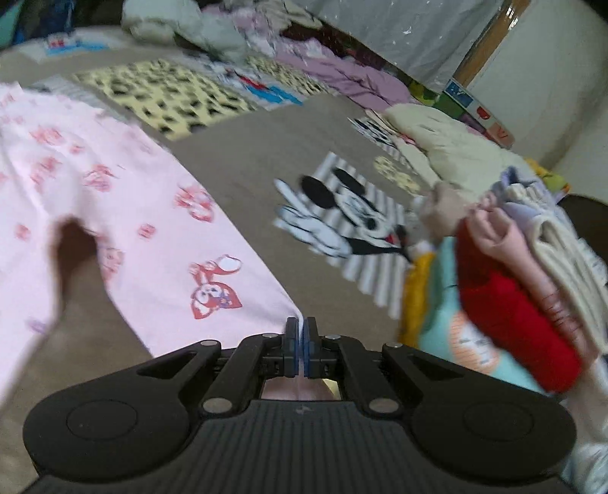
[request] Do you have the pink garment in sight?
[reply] Yes
